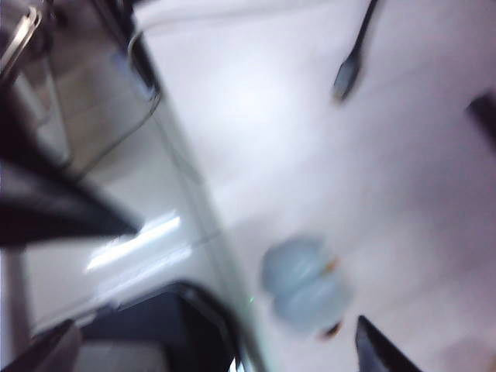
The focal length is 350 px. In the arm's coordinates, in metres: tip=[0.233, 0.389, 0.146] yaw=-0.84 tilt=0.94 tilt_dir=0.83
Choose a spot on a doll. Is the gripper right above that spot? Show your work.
Doll: at (306, 286)
Going straight down, the gripper lands at: (265, 326)
Gap right in the picture ≈ 0.024 m
Gap up in the picture ≈ 0.015 m
Picture right, in the arm's axes = (cos(yaw), sin(yaw)) = (cos(-0.84), sin(-0.84)) = (0.667, -0.745)
Picture up, in the arm's axes = (-sin(yaw), cos(yaw)) = (0.745, 0.667)
Move = gap right × picture right + gap up × picture up = 0.024 × (0.667, -0.745) + 0.015 × (0.745, 0.667) = (0.027, -0.008) m
Goal = tip + move = (0.233, 0.389) + (0.027, -0.008) = (0.260, 0.381) m
Length of the move = √(0.027² + (-0.008)²) = 0.028 m
Lined up (within 0.02 m)? 0.028 ≥ 0.02, so no
